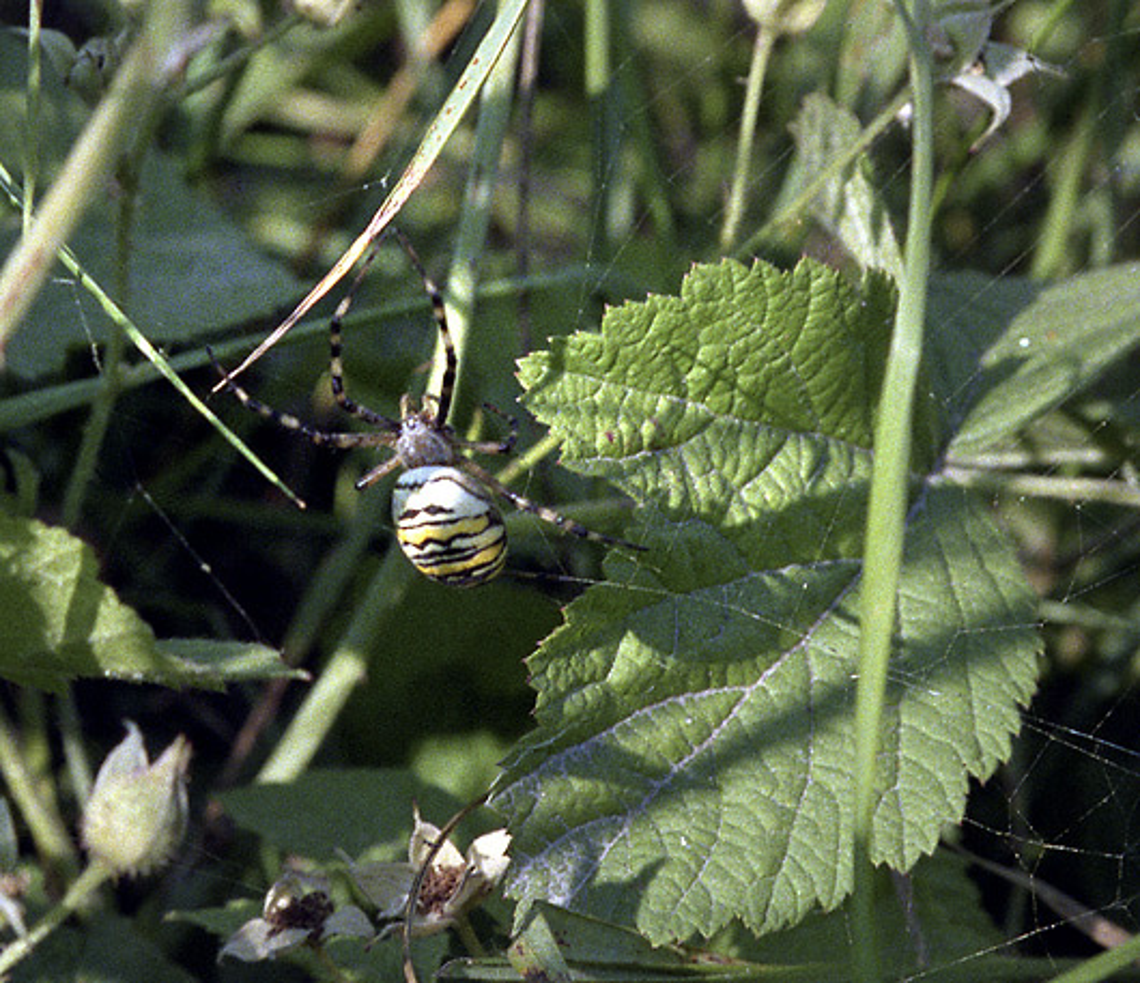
I want to know how far the plant stem at <747, 136> is from the camera. Measure in meters.
=> Around 0.179 m.
Give the 3D distance separating the plant stem at <747, 136> and the green leaf at <749, 616>. Measure in meters.
=> Around 0.051 m.
How far does the camera sit from the green leaf at <749, 616>? Measure in meters.
=> Around 0.154 m.
